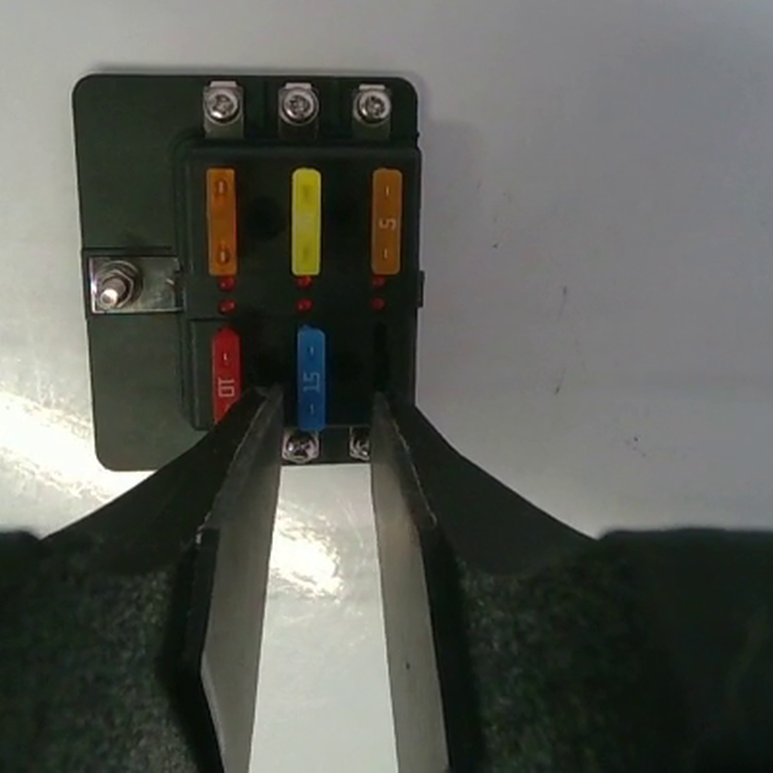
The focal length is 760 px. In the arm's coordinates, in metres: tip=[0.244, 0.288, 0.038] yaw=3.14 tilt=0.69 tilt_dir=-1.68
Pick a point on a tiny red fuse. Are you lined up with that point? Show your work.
Tiny red fuse: at (225, 348)
Spot straight below the gripper: (310, 403)
Gap right in the picture ≈ -0.016 m
Gap up in the picture ≈ 0.011 m
Picture right, in the arm's axes = (cos(yaw), sin(yaw)) = (cos(3.14), sin(3.14)) = (-1.000, 0.002)
Picture up, in the arm's axes = (-sin(yaw), cos(yaw)) = (-0.002, -1.000)
Move = gap right · picture right + gap up · picture up = -0.016 · (-1.000, 0.002) + 0.011 · (-0.002, -1.000) = (0.016, -0.011) m
New position = tip + move = (0.244, 0.288) + (0.016, -0.011) = (0.260, 0.277) m
Length of the move = √(0.016² + (-0.011)²) = 0.019 m
Lined up (within 0.02 m)? 0.019 < 0.02, so yes
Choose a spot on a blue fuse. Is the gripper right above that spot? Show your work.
Blue fuse: at (310, 339)
Spot straight below the gripper: (310, 403)
Gap right in the picture ≈ 0.000 m
Gap up in the picture ≈ 0.013 m
Picture right, in the arm's axes = (cos(yaw), sin(yaw)) = (cos(3.14), sin(3.14)) = (-1.000, 0.002)
Picture up, in the arm's axes = (-sin(yaw), cos(yaw)) = (-0.002, -1.000)
Move = gap right · picture right + gap up · picture up = 0.000 · (-1.000, 0.002) + 0.013 · (-0.002, -1.000) = (0.000, -0.013) m
New position = tip + move = (0.244, 0.288) + (0.000, -0.013) = (0.244, 0.275) m
Length of the move = √(0.000² + (-0.013)²) = 0.013 m
Lined up (within 0.02 m)? 0.013 < 0.02, so yes
